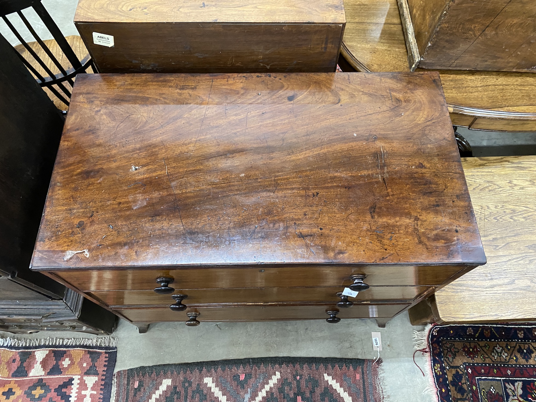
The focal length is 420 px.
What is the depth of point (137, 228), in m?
0.82
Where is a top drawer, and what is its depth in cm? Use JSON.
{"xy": [256, 278], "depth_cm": 90.6}
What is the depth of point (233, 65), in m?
1.03
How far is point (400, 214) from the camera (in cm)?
83.6
